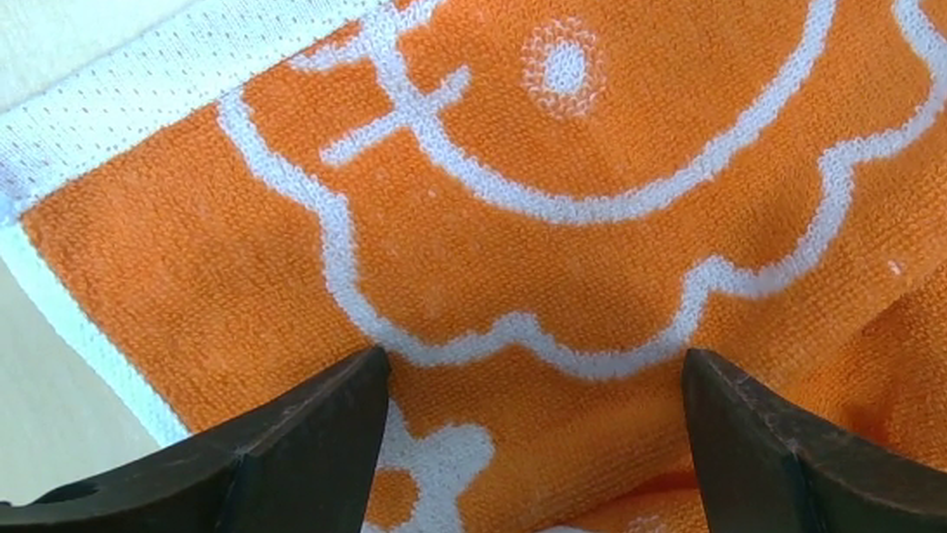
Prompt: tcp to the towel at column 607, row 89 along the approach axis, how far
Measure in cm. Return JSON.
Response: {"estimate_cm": 3.8}

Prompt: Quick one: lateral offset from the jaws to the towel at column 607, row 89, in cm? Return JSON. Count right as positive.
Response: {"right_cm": 1.6}

